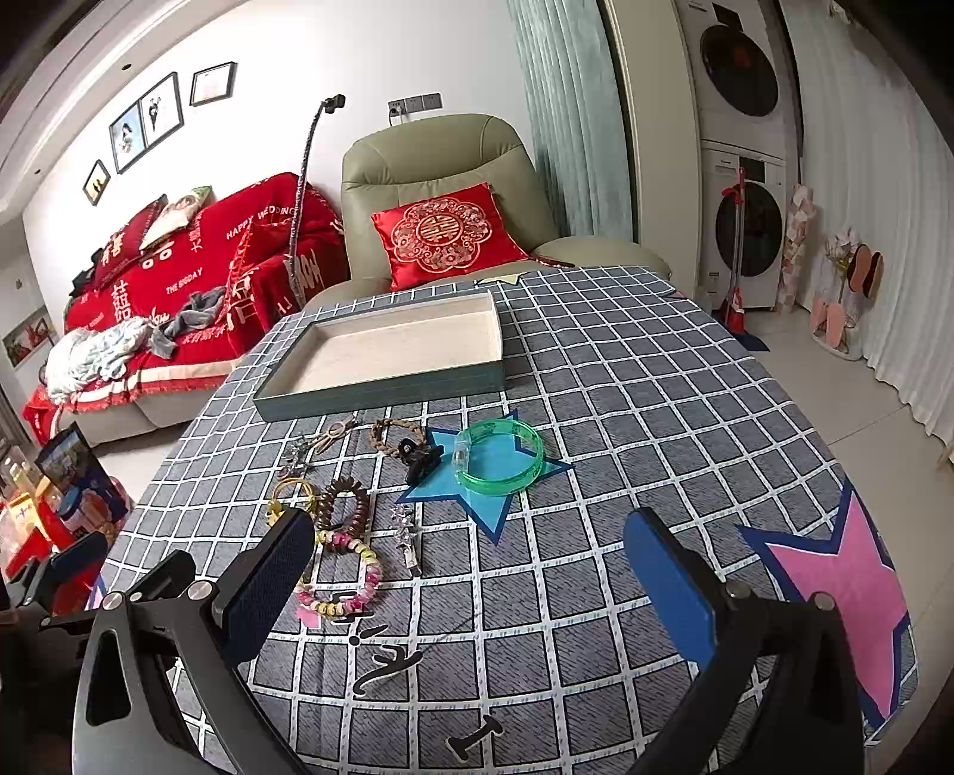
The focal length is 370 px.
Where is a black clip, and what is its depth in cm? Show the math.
Position in the image: (422, 458)
Endpoints: (412, 486), (421, 444)
Apparent size = sqrt((421 - 412)**2 + (486 - 444)**2) = 43 px
Real size ~ 3.5 cm
Depth = focal length * real size / apparent size = 370 * 3.5 / 43 = 30.1 cm
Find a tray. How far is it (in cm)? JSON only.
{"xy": [435, 348], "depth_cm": 45.9}
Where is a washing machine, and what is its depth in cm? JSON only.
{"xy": [763, 243], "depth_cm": 124.1}
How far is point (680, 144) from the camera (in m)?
0.834
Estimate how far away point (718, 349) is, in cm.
36.3
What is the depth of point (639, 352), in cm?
38.8
